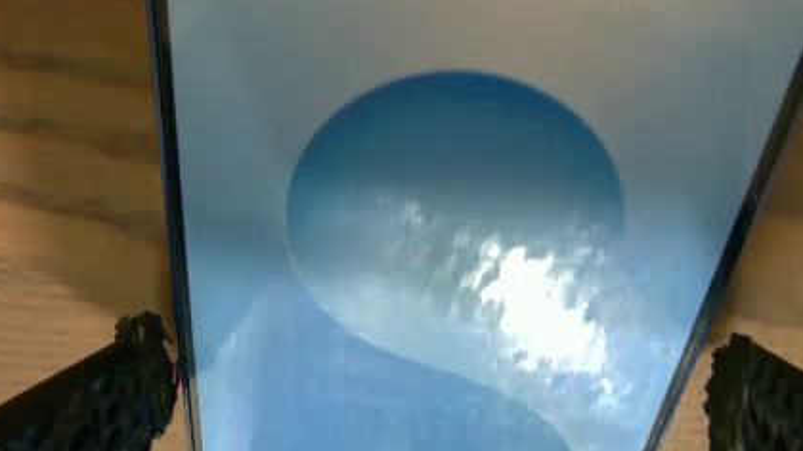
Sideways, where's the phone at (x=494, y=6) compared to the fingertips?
Right: 0.7 cm

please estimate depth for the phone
About 7.0 cm

